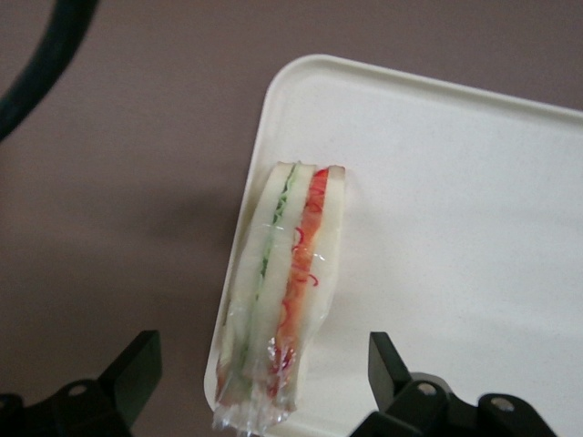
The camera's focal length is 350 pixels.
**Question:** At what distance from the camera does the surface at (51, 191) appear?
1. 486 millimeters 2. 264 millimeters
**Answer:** 2

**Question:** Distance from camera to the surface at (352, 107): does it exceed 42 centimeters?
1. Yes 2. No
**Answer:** 2

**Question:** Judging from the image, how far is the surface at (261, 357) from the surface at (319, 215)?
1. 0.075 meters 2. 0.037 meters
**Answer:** 1

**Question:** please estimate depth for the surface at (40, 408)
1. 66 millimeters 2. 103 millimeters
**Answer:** 2

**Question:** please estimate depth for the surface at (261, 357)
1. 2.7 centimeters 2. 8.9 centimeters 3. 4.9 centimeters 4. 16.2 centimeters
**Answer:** 4

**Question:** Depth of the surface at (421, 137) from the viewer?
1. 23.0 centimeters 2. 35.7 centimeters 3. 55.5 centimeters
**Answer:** 1

